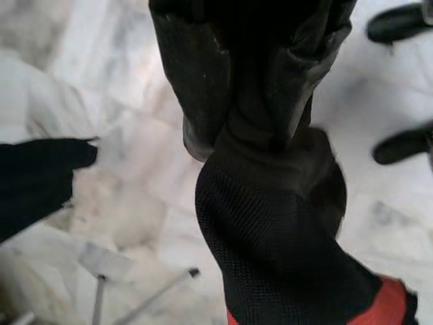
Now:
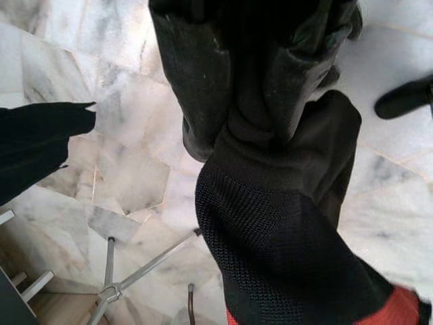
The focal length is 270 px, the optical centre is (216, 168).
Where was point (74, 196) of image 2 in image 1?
[67, 230]
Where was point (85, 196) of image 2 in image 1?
[78, 230]
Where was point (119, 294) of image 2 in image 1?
out of view
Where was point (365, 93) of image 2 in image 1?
[363, 140]
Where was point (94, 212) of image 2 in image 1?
[86, 248]
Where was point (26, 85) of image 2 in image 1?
[30, 120]
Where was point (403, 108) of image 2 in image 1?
[400, 155]
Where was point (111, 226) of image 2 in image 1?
[102, 263]
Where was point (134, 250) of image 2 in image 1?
[126, 290]
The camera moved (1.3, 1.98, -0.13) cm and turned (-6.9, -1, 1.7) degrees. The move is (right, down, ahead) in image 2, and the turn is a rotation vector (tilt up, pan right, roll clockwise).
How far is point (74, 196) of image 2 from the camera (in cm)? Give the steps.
Match in image 1: (67, 230)
Lens distortion: small
Without the rotation = (67, 230) rotated by (6.9, 1, -1.7) degrees = (77, 200)
Parallax in y = 200 − 196 = 4 px, too small to triangulate
Depth ≈ 113.6 cm
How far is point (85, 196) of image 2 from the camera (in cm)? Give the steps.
Match in image 1: (78, 230)
Lens distortion: small
Without the rotation = (78, 230) rotated by (6.9, 1, -1.7) degrees = (88, 200)
Parallax in y = 200 − 196 = 4 px, too small to triangulate
Depth ≈ 111.5 cm
